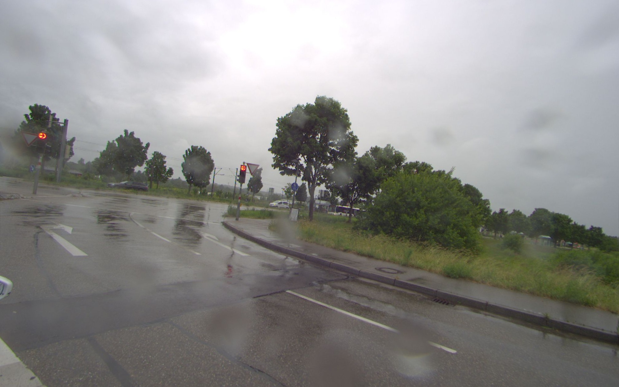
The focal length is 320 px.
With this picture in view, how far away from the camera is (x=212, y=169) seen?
58937 mm

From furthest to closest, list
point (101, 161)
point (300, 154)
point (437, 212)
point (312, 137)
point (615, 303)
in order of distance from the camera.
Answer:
point (101, 161)
point (300, 154)
point (312, 137)
point (437, 212)
point (615, 303)

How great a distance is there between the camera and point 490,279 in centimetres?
872

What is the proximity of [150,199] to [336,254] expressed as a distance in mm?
23151

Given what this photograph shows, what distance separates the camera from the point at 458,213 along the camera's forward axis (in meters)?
20.7

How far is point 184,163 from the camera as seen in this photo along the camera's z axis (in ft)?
193

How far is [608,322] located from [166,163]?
234ft

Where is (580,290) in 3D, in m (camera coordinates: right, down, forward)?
(6.26, 1.98, 7.40)

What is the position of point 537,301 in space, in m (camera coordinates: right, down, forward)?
(5.15, 2.17, 7.23)

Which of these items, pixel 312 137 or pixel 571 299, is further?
pixel 312 137

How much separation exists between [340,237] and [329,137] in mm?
11327

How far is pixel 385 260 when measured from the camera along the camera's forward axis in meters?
10.2

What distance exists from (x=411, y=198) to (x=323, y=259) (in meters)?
11.8

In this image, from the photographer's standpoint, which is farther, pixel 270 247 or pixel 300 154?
pixel 300 154

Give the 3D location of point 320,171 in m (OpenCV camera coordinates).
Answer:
(0.79, -2.47, 26.47)

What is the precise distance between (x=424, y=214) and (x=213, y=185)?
211 feet

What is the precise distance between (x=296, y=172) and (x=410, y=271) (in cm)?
1903

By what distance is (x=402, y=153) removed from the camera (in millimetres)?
38194

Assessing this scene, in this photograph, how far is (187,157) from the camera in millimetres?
56564

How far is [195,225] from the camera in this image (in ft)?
47.8

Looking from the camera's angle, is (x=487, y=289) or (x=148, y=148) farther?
(x=148, y=148)

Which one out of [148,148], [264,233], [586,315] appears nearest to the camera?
[586,315]

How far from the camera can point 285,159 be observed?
79.4 feet
